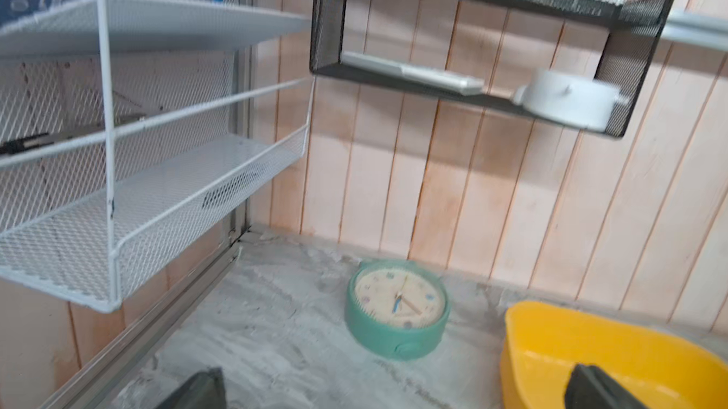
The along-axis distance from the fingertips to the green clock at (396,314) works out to 0.227 metres.
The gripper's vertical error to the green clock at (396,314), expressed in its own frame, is 0.218 metres down.
